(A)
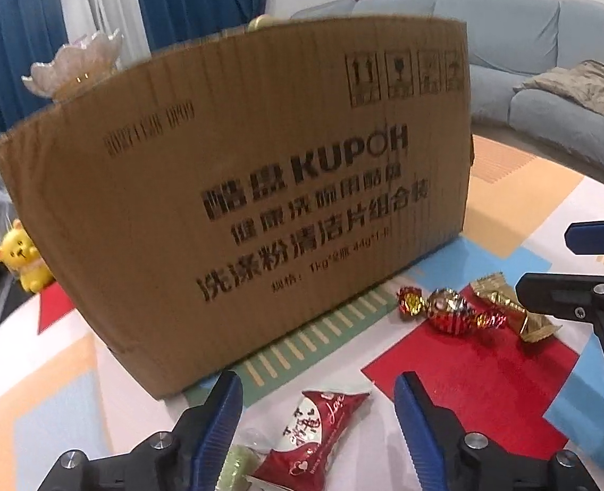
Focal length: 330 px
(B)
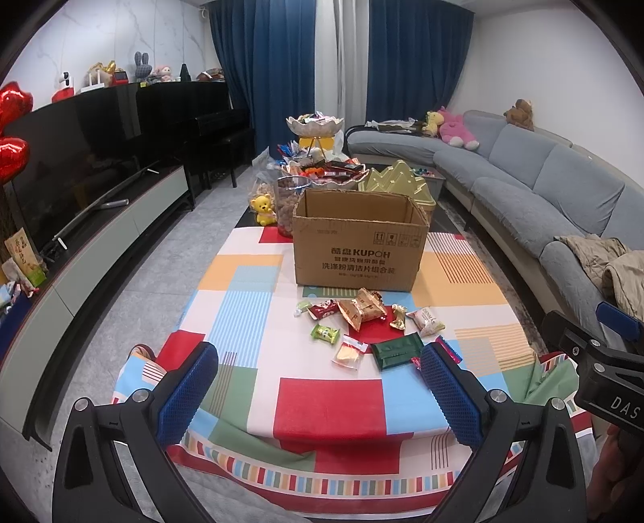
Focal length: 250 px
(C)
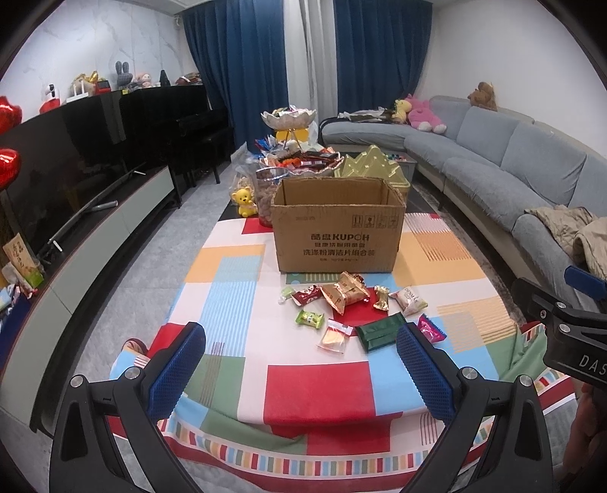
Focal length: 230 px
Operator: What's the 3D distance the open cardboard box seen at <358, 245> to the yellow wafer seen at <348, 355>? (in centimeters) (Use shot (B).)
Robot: About 18 centimetres
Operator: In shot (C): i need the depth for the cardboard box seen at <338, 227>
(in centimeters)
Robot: About 39 centimetres
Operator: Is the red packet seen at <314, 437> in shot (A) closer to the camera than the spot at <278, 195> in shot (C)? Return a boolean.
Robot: True
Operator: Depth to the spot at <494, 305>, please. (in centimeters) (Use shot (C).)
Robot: About 35 centimetres
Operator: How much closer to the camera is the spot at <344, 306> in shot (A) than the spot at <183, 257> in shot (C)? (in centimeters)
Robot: 104 centimetres
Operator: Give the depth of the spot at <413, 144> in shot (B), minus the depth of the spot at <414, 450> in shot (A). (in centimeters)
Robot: 174 centimetres
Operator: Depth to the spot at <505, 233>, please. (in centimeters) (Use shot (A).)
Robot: About 22 centimetres
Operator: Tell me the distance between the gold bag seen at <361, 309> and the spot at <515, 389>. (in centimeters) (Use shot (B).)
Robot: About 32 centimetres
